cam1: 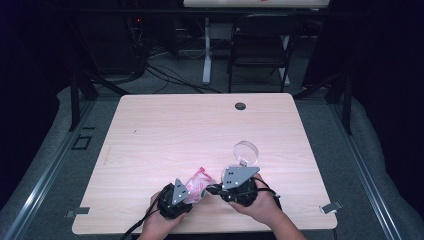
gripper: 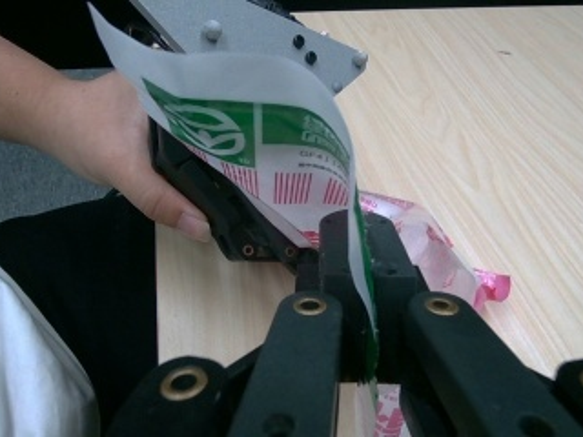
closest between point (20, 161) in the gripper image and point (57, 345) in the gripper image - point (57, 345) in the gripper image
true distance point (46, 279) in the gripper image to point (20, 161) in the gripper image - 97.3 centimetres
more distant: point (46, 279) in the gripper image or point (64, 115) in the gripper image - point (46, 279) in the gripper image
